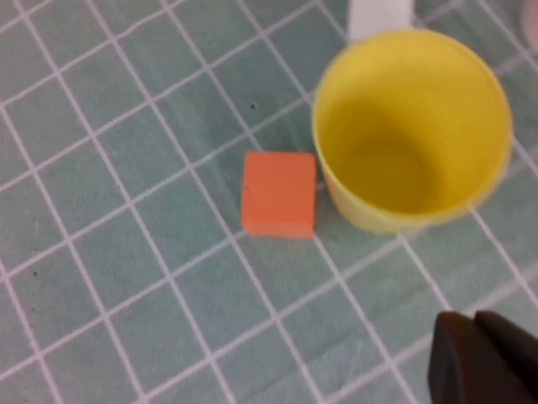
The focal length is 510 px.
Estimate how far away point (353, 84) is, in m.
0.247
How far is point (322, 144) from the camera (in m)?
0.242
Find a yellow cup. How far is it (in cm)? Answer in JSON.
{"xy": [412, 126], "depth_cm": 28.1}
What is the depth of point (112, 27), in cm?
32.8
